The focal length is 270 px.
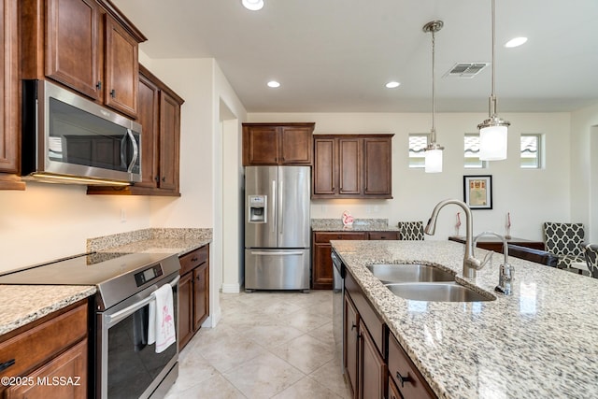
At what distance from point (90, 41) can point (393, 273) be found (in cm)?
235

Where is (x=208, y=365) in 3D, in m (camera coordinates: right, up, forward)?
(-0.73, -1.35, 2.19)

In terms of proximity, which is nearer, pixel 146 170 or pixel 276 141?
pixel 146 170

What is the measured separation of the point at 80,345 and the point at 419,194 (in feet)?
15.3

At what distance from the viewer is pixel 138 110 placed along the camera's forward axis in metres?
2.17

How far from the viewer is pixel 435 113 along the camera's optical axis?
4695 millimetres

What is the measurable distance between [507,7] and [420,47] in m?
0.70

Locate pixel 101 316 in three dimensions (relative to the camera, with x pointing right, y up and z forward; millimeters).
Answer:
(-938, -554, 1285)

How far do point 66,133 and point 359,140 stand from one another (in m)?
3.70

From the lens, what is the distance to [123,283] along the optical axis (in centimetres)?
142

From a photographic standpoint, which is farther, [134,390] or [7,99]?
[134,390]

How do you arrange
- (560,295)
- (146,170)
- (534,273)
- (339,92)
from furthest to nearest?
1. (339,92)
2. (146,170)
3. (534,273)
4. (560,295)

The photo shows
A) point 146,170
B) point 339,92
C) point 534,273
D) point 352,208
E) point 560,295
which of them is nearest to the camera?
point 560,295

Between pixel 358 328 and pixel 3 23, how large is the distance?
2.18 meters

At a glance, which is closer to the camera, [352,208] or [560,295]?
[560,295]

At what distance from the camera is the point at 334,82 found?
3.41m

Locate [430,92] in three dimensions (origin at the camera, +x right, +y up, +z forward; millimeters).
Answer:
(1792, 1467, 3697)

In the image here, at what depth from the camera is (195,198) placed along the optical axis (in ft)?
9.44

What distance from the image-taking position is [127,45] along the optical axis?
1.89 meters

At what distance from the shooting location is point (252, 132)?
4.10 m

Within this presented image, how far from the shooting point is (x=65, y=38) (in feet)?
4.58

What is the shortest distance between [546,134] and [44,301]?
656 cm

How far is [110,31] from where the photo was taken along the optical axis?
5.61ft
